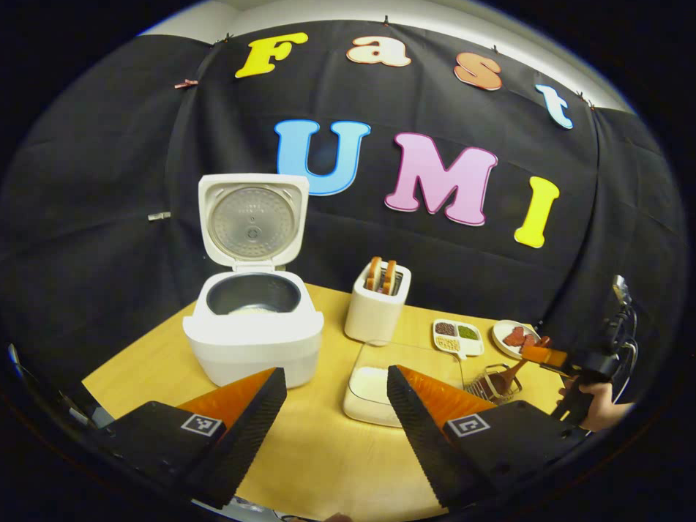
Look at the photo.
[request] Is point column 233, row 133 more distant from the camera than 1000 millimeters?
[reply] no
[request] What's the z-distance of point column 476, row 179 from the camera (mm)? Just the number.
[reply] 627
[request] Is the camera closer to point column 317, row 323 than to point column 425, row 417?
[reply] no
